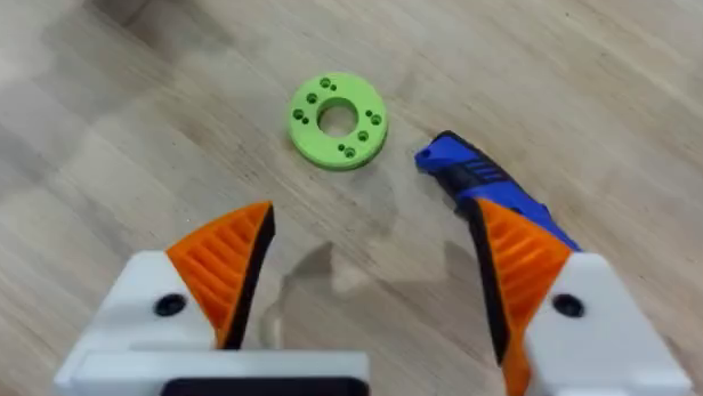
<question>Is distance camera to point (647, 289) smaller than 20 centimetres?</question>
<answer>No</answer>
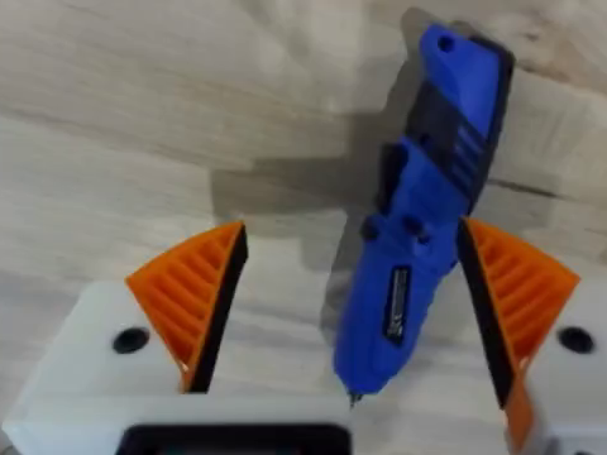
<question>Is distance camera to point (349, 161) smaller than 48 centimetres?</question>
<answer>Yes</answer>
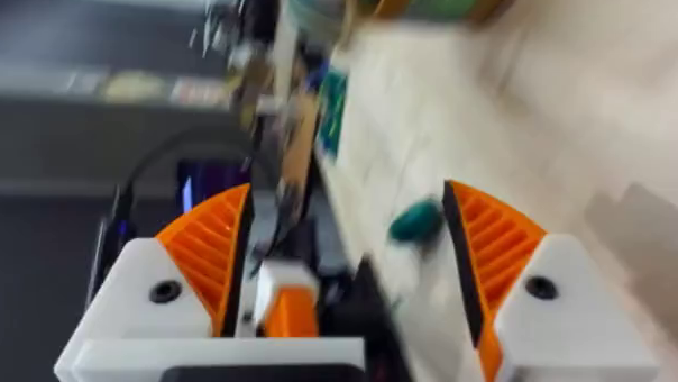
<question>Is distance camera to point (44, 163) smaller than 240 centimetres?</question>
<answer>No</answer>
